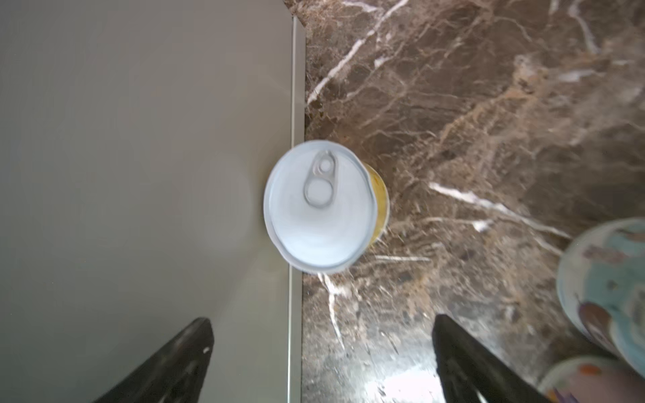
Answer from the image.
> Checking: how far is the counter seen at x=417, y=168 from my camera right now? A rough figure will do. Say it as you would aloud.
seven inches
> If I'm looking through this camera, how far away is the surface at x=152, y=344? A rough figure will do. Say it as you would aloud.
four inches
> Please give distance of the surface at x=522, y=163 from the yellow can seen at x=319, y=206. A rough figure will do. Say it as you would aloud.
five inches
> I want to know how far the surface at x=533, y=56 is from the counter seen at x=417, y=168. A rough figure will do. Say it as you would aloud.
four inches
> Find out if the yellow can seen at x=319, y=206 is farther than 3.3 inches from the camera
yes
> Could you estimate how far the surface at x=533, y=56 is from the camera? A rough figure will do. Say it as you would aloud.
six inches
